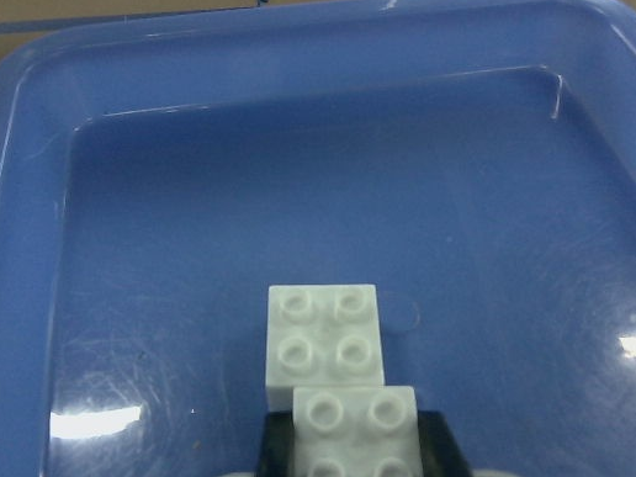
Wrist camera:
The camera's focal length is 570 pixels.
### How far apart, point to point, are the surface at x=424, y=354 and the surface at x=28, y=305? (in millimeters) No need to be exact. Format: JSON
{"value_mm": 125}

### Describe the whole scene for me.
The view looks down into a shiny blue tray with raised, rounded edges. Two white toy bricks with round studs are near the bottom of the view, the nearer one between dark gripper fingers. Bright light reflects off the tray on both sides.

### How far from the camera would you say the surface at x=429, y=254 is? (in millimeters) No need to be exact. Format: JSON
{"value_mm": 202}

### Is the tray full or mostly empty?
The tray is mostly empty.

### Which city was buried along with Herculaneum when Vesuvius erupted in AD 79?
Pompeii

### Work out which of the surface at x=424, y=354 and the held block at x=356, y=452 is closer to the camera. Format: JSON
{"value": "held block at x=356, y=452"}

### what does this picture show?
It shows two white studded toy bricks over a blue tray, seen from a gripper's camera.

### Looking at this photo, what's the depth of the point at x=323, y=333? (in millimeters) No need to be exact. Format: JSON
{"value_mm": 161}

